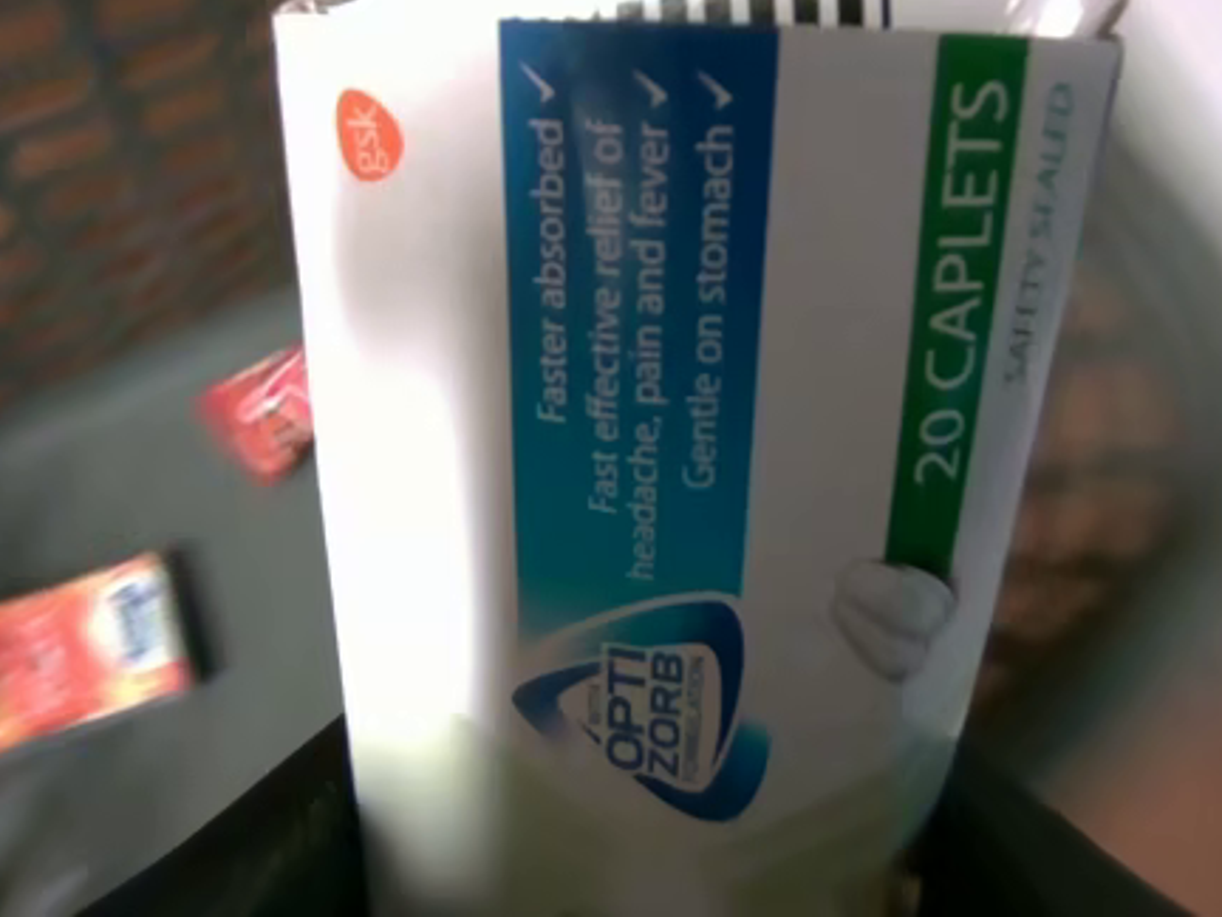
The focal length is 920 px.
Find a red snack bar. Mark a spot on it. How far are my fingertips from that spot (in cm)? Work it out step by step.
Where the fingertips would meet: at (628, 734), depth ≈ 9.5 cm
Red snack bar: at (60, 658), depth ≈ 31.1 cm
Ahead = object depth - fingertip depth = 31.1 - 9.5 = 21.6 cm
Right of the fingertips ≈ -19.6 cm
Down from the fingertips ≈ 5.1 cm
Total distance = √(ahead² + right² + down²) = √(21.6² + (-19.6)² + 5.1²) = 29.6 cm
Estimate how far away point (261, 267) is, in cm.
36.9
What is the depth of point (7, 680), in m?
0.306
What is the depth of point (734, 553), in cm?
5.8
